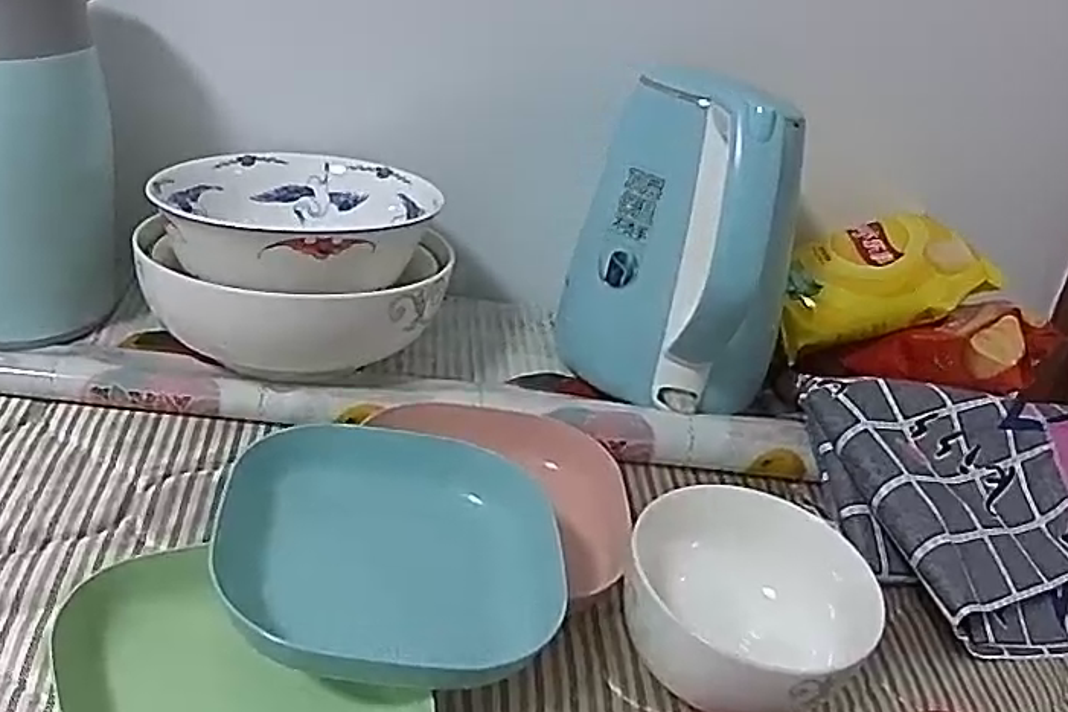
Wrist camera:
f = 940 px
### If a hook dragged the white bowl at (750, 606) horizontally until it reached the nearer side edge of the picture, would it move left or right?
Right.

### Suppose the image is mirrored so that its left and right trade places. Is the blue kettle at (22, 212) then on the right or left side?
Right.

